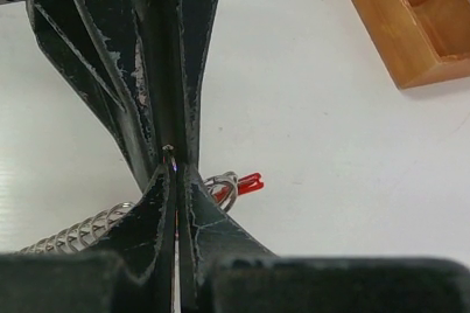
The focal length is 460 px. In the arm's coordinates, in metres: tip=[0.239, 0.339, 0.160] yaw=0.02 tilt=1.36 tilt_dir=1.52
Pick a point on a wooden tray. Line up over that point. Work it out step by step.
Wooden tray: pixel (442, 30)
Going straight down, the gripper lands at: (98, 251)
Error right in the image ≈ 0.322 m
Error up in the image ≈ 0.231 m
Image right, in the arm's axes = (cos(yaw), sin(yaw)) = (cos(0.02), sin(0.02)) = (1.000, 0.020)
Image up, in the arm's axes = (-sin(yaw), cos(yaw)) = (-0.020, 1.000)
Move = error right × image right + error up × image up = 0.322 × (1.000, 0.020) + 0.231 × (-0.020, 1.000) = (0.317, 0.237) m
New position = tip + move = (0.239, 0.339) + (0.317, 0.237) = (0.556, 0.576) m
Distance to move = √(0.317² + 0.237²) = 0.396 m
Already lined up (within 0.02 m)? 0.396 ≥ 0.02, so no
